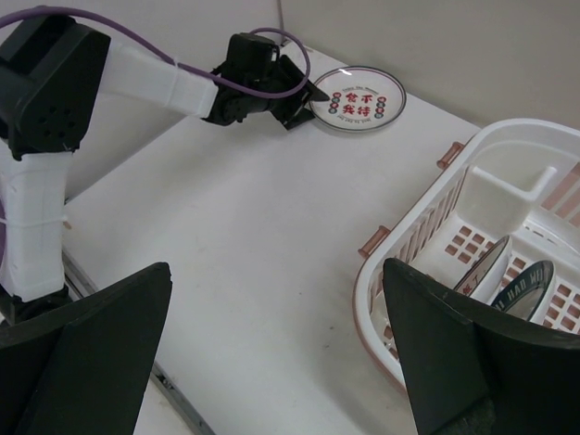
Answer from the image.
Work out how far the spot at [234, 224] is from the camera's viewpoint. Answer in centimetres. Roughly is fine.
Around 63 cm
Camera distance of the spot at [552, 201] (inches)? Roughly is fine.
Around 21 in
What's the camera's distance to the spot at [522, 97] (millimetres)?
Around 622 mm
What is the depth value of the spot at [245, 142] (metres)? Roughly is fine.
Around 0.73 m
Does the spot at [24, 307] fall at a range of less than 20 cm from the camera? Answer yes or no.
No
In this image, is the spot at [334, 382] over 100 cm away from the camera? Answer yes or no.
No
